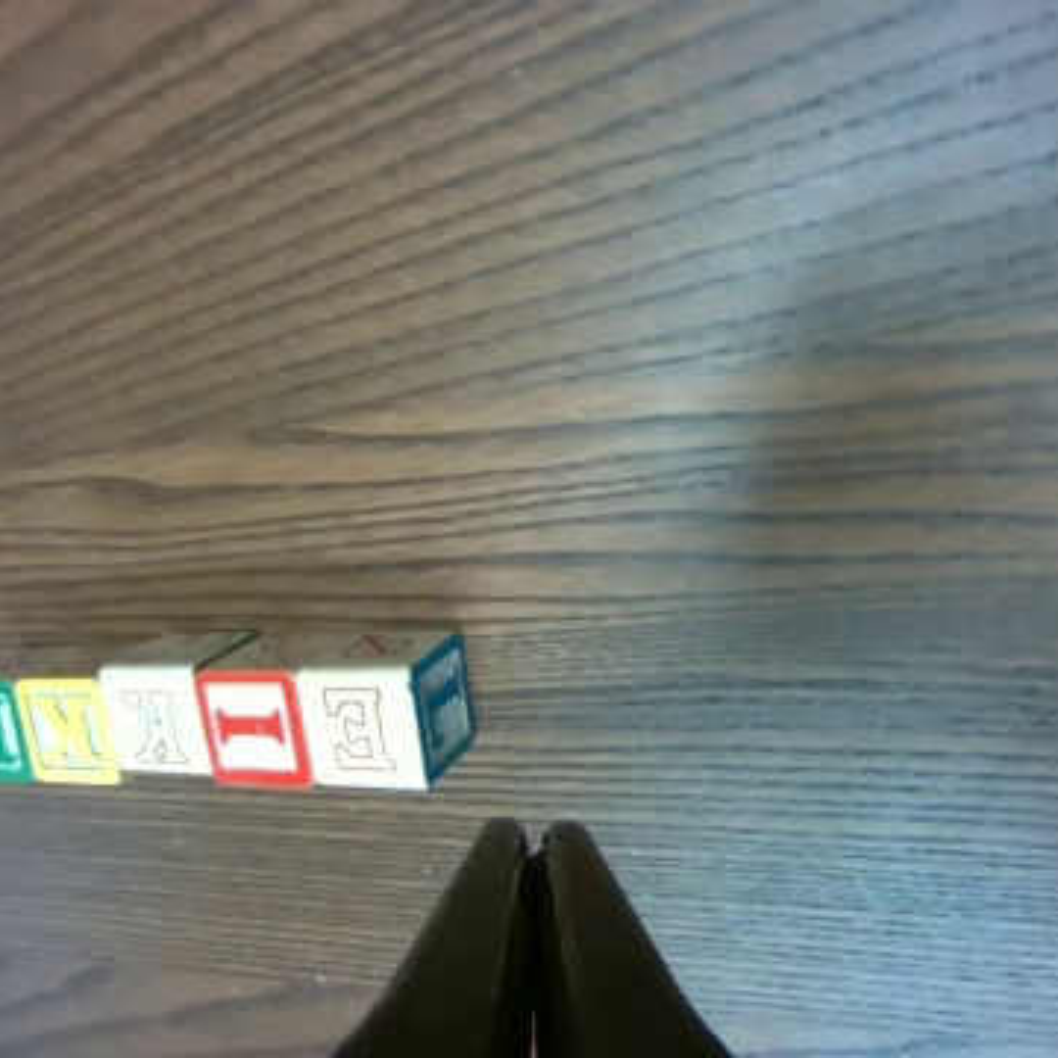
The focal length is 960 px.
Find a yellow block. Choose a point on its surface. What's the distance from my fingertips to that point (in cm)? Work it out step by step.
Where the fingertips would meet: pixel (527, 874), depth ≈ 9.5 cm
Yellow block: pixel (63, 709), depth ≈ 25.1 cm
Forward = object depth - fingertip depth = 25.1 - 9.5 = 15.6 cm
Right of the fingertips ≈ -12.3 cm
Down from the fingertips ≈ 1.4 cm
Total distance = √(forward² + right² + down²) = √(15.6² + (-12.3)² + 1.4²) = 19.9 cm
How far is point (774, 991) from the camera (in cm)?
23.4
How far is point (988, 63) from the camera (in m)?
0.18
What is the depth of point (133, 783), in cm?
29.0
